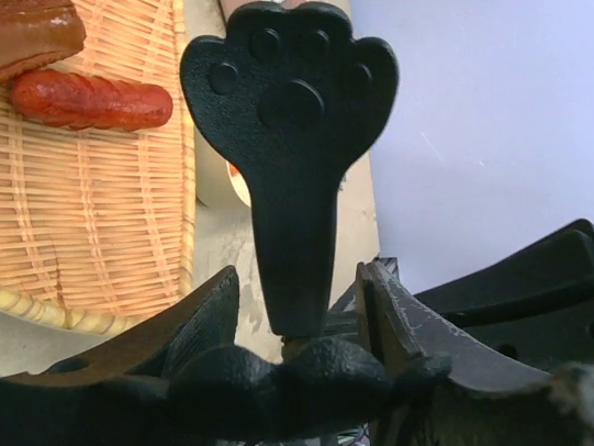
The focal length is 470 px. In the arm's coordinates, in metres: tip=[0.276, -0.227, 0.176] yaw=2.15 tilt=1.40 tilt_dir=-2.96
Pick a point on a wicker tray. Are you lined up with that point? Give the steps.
Wicker tray: at (33, 212)
Spot straight below the gripper: (17, 285)
Gap right in the image: about 0.012 m
Gap up in the image: about 0.036 m
Image right, in the arm's axes = (cos(yaw), sin(yaw)) = (cos(2.15), sin(2.15)) = (-0.547, 0.837)
Image up, in the arm's axes = (-sin(yaw), cos(yaw)) = (-0.837, -0.547)
Move = gap right * image right + gap up * image up = 0.012 * (-0.547, 0.837) + 0.036 * (-0.837, -0.547) = (-0.037, -0.010) m
Target = tip + move = (0.276, -0.227) + (-0.037, -0.010) = (0.239, -0.237) m
Length of the move = sqrt((-0.037)^2 + (-0.010)^2) = 0.038 m
Lined up (within 0.02 m)? 0.038 >= 0.02, so no
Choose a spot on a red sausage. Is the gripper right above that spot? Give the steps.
Red sausage: at (68, 100)
Spot straight below the gripper: (17, 285)
Gap right in the image: about 0.002 m
Gap up in the image: about 0.087 m
Image right, in the arm's axes = (cos(yaw), sin(yaw)) = (cos(2.15), sin(2.15)) = (-0.547, 0.837)
Image up, in the arm's axes = (-sin(yaw), cos(yaw)) = (-0.837, -0.547)
Move = gap right * image right + gap up * image up = 0.002 * (-0.547, 0.837) + 0.087 * (-0.837, -0.547) = (-0.074, -0.046) m
Target = tip + move = (0.276, -0.227) + (-0.074, -0.046) = (0.202, -0.273) m
Length of the move = sqrt((-0.074)^2 + (-0.046)^2) = 0.087 m
Lined up (within 0.02 m)? 0.087 >= 0.02, so no
